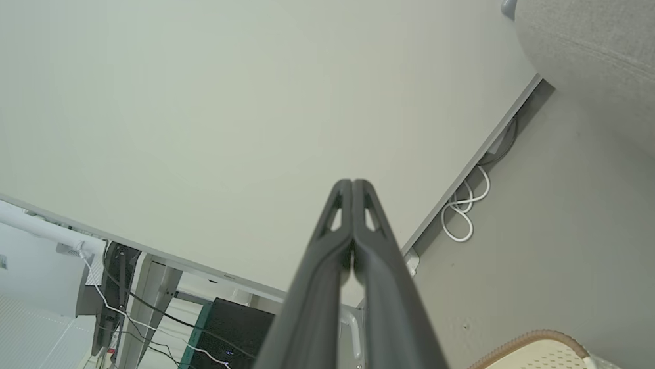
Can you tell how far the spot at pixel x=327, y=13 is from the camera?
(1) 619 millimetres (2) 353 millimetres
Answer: (1) 619 millimetres
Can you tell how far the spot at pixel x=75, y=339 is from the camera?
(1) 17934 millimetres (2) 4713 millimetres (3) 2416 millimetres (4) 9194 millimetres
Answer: (3) 2416 millimetres
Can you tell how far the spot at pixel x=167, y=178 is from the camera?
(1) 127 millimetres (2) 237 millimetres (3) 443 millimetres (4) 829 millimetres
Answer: (4) 829 millimetres
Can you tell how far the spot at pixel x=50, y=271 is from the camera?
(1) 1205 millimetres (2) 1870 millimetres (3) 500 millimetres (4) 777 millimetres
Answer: (1) 1205 millimetres
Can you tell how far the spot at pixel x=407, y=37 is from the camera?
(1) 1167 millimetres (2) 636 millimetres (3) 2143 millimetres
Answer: (2) 636 millimetres
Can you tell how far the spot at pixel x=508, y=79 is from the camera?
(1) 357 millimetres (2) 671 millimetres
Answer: (2) 671 millimetres
